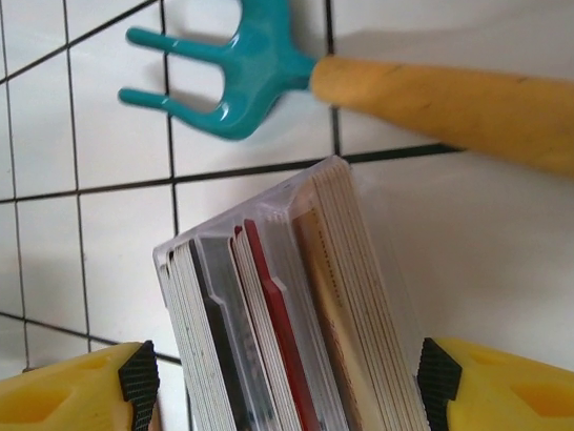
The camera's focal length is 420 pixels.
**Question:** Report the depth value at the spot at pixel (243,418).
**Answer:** 13.0 centimetres

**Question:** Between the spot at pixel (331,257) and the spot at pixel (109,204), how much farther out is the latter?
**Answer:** 14.7 centimetres

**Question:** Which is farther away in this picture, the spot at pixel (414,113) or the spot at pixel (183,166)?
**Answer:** the spot at pixel (183,166)

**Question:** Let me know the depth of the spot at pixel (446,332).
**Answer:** 14.6 centimetres

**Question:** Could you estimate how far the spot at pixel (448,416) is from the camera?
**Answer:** 8.0 centimetres

